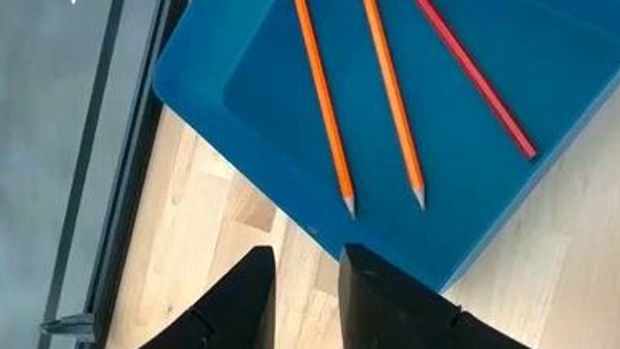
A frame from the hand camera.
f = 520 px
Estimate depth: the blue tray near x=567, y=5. 30.2 cm
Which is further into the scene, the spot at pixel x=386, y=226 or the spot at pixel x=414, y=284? the spot at pixel x=386, y=226
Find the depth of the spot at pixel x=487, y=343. 6.9 cm
